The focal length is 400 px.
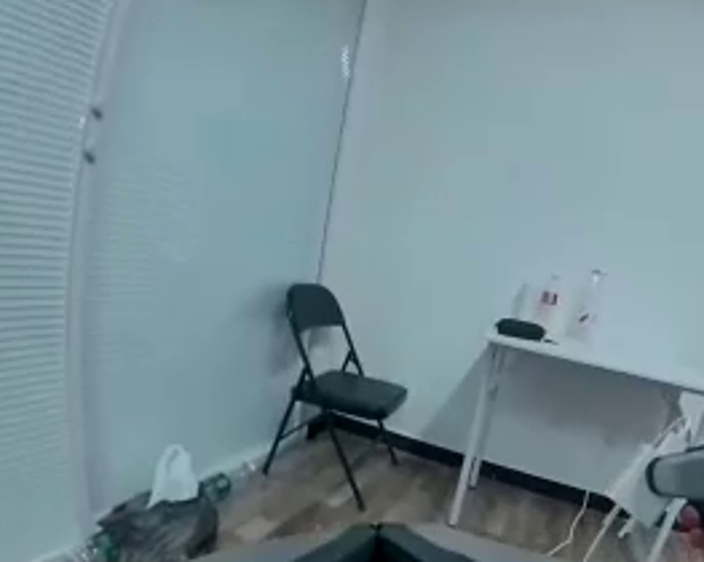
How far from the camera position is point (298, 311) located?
160.7cm

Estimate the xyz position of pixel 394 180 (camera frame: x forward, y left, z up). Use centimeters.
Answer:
(198.7, -21.0, 50.2)

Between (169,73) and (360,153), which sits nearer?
(169,73)

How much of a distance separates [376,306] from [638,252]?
123.1cm

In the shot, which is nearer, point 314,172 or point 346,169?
point 314,172

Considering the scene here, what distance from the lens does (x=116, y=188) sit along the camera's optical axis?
98.7 cm

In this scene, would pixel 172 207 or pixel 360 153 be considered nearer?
pixel 172 207

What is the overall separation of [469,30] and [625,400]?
1.890m

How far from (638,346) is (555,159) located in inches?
35.00

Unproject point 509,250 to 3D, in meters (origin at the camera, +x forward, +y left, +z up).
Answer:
(1.727, -0.701, 0.146)

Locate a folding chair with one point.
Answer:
(333, 365)

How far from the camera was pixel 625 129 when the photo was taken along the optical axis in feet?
4.942

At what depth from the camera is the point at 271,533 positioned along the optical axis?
119.3cm

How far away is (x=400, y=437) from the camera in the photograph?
198.1cm

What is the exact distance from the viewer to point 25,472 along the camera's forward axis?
797mm

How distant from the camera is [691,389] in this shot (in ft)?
3.043

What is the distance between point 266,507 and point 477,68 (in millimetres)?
2134

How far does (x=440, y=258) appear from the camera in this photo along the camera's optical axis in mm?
1873
